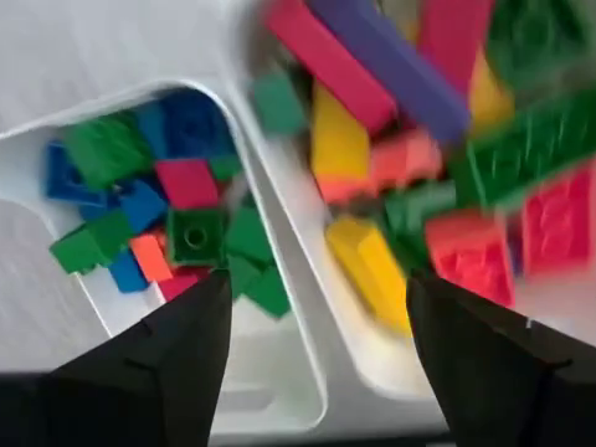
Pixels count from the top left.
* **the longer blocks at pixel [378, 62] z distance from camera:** 15 centimeters
